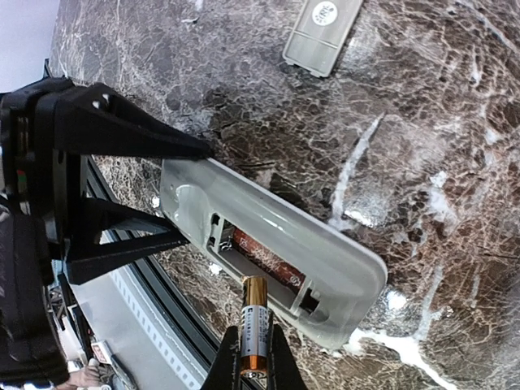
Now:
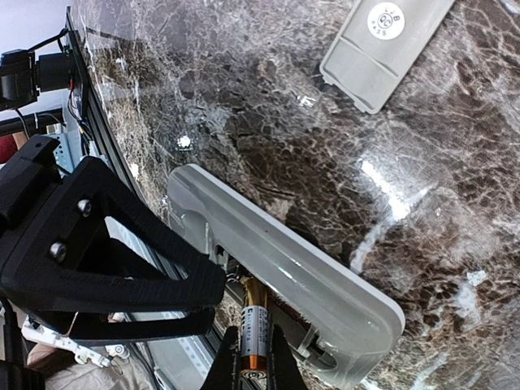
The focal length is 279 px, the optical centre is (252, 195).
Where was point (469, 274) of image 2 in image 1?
[432, 178]
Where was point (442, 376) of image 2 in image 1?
[445, 295]
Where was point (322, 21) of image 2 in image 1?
[280, 25]
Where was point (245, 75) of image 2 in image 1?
[225, 77]
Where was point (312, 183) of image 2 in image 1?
[288, 146]
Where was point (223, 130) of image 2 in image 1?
[208, 127]
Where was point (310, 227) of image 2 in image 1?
[292, 186]
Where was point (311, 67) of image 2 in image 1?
[276, 58]
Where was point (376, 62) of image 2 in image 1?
[322, 41]
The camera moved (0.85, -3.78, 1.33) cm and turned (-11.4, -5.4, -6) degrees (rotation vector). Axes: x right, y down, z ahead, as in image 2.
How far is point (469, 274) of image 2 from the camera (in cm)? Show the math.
In image 1: (432, 178)
Lens distortion: too large to triangulate
Depth by eye ≈ 6.2 cm
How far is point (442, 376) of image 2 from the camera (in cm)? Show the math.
In image 1: (445, 295)
Lens distortion: too large to triangulate
Depth by eye ≈ 7.2 cm
